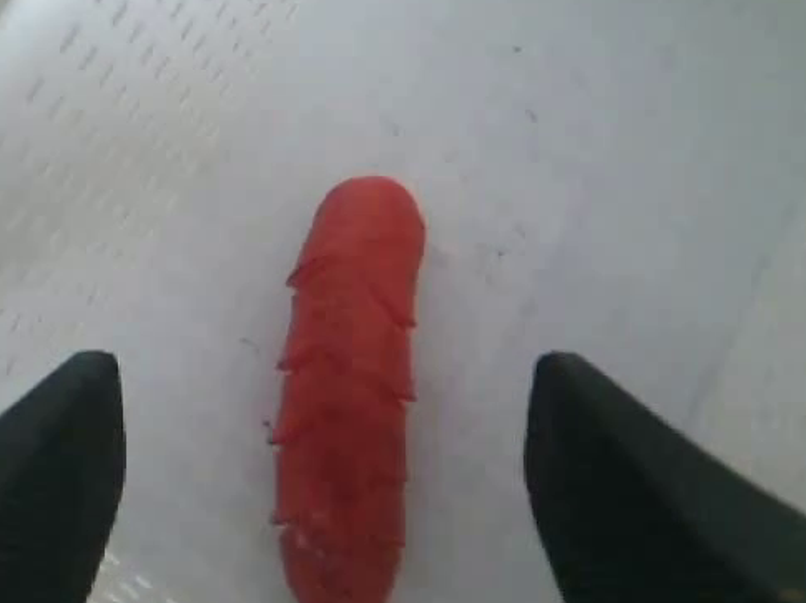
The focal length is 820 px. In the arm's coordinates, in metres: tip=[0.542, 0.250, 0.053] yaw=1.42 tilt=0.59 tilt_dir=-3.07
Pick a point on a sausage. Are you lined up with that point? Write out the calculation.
Sausage: pixel (351, 268)
Where the gripper would land: (360, 398)
Error right in the image ≈ -0.002 m
Error up in the image ≈ 0.027 m
Image right, in the arm's axes = (cos(yaw), sin(yaw)) = (cos(1.42), sin(1.42)) = (0.150, 0.989)
Image up, in the arm's axes = (-sin(yaw), cos(yaw)) = (-0.989, 0.150)
Move = error right × image right + error up × image up = -0.002 × (0.150, 0.989) + 0.027 × (-0.989, 0.150) = (-0.027, 0.002) m
New position = tip + move = (0.542, 0.250) + (-0.027, 0.002) = (0.515, 0.252) m
Distance to move = √((-0.027)² + 0.002²) = 0.027 m
Lined up (within 0.02 m)? 0.027 ≥ 0.02, so no
